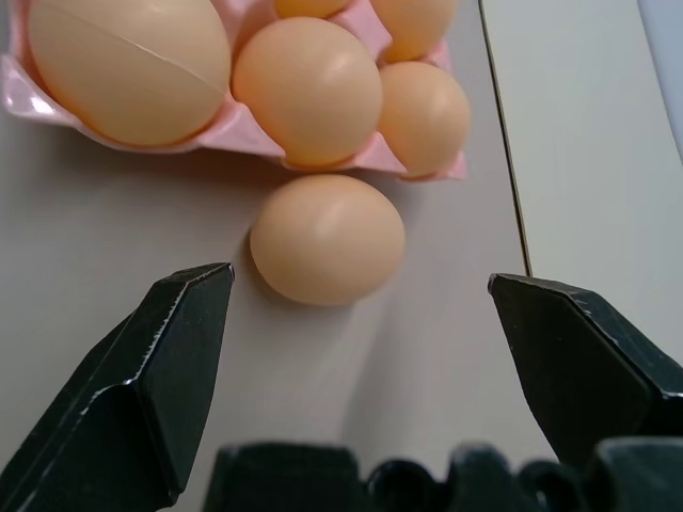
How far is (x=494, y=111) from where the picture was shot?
0.793 ft

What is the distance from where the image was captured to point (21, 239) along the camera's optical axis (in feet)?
0.312

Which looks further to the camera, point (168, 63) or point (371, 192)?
point (371, 192)

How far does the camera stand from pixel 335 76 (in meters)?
0.107

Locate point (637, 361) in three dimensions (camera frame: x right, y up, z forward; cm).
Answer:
(4.4, -1.5, 6.0)

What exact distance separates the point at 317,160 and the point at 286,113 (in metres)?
0.017

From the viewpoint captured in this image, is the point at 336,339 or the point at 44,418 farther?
the point at 336,339

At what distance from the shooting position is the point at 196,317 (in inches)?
3.01

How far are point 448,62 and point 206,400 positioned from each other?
14.8cm

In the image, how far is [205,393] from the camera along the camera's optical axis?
79 mm

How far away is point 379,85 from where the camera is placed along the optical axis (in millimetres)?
118

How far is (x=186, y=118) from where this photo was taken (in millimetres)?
92

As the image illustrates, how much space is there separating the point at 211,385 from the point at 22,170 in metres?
0.069

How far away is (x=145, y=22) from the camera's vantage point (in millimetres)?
82

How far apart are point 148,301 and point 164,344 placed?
0.010 metres

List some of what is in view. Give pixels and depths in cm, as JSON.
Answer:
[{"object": "egg", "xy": [328, 238], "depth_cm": 10.9}]

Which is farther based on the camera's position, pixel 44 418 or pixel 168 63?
pixel 168 63

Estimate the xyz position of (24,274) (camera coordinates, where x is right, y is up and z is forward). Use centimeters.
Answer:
(-7.1, -0.4, 9.4)
